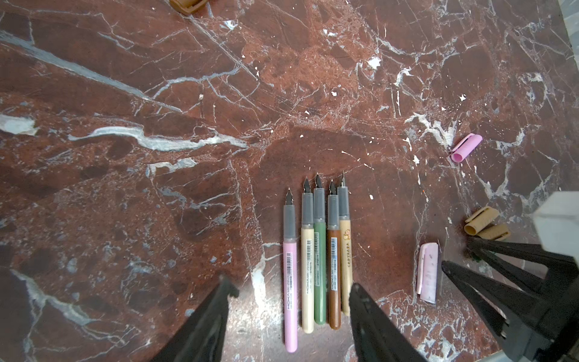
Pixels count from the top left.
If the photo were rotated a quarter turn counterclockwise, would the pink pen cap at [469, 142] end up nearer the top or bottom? top
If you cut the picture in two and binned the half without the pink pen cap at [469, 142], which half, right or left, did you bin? left
